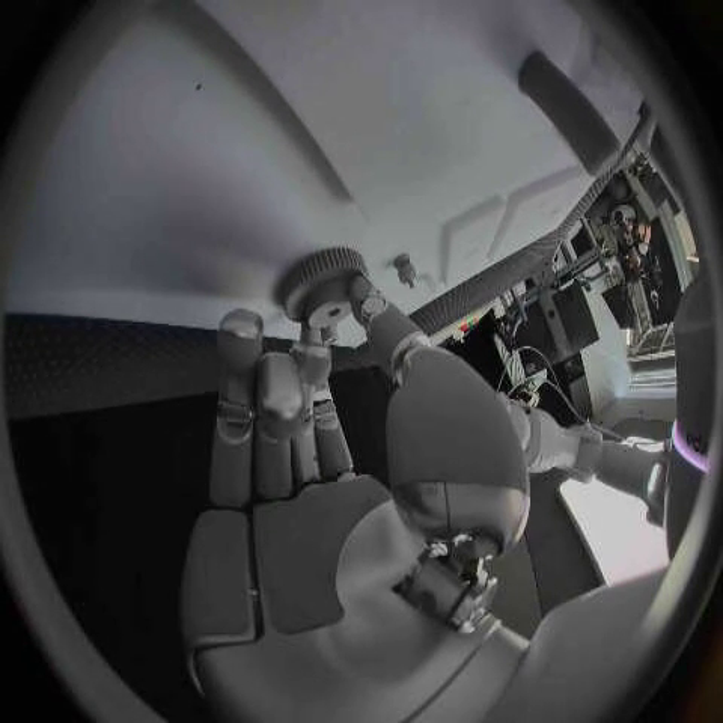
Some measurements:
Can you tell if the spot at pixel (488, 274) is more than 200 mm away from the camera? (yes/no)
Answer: Yes.
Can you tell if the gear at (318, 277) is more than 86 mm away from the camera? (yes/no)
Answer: Yes.
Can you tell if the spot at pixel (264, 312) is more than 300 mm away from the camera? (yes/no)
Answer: No.
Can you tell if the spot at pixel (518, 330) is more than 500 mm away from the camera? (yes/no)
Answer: Yes.
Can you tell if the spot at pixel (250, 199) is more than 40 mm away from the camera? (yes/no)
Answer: Yes.
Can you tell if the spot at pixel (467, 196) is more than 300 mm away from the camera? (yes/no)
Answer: No.
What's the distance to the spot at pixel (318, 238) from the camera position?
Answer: 99 mm.
